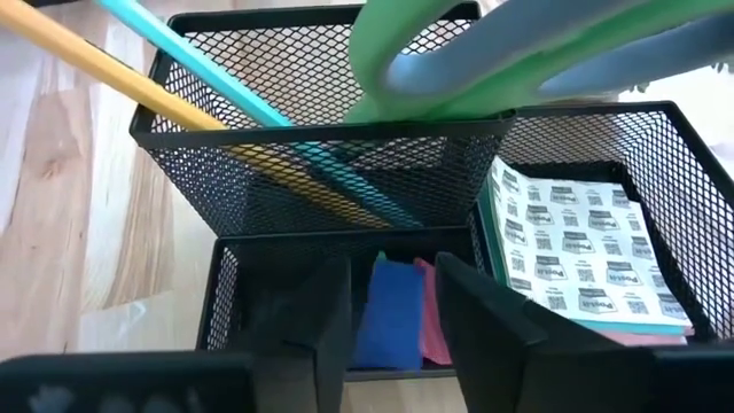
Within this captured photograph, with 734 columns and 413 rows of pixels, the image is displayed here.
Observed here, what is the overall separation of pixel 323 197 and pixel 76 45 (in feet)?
0.250

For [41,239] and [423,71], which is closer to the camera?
[423,71]

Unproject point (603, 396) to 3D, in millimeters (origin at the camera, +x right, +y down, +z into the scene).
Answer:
(29, 23, 44)

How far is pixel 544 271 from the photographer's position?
0.530ft

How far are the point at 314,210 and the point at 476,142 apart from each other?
0.197ft

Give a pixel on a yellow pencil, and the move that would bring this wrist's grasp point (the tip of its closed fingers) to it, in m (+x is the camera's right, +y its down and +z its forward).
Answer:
[115, 69], offset (-0.074, -0.053, -0.016)

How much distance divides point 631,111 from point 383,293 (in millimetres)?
143

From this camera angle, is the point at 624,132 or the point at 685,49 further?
the point at 624,132

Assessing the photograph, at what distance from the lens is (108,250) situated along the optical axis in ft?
0.614

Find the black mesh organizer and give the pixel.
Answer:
[310, 172]

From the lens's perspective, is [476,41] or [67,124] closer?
[476,41]

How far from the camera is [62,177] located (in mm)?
211

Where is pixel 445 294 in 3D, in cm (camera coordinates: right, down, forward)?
(2.1, 2.3, 9.6)

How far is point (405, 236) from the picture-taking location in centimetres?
15.0

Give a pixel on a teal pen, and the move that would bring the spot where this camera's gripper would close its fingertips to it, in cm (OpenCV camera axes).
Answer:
[218, 85], offset (-5.6, -5.5, 0.5)

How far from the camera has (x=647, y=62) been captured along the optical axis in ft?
0.266

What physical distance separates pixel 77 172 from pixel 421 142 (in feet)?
0.696

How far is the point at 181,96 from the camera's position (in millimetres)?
113

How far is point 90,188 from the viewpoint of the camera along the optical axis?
20.7cm

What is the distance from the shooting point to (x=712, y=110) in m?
0.231
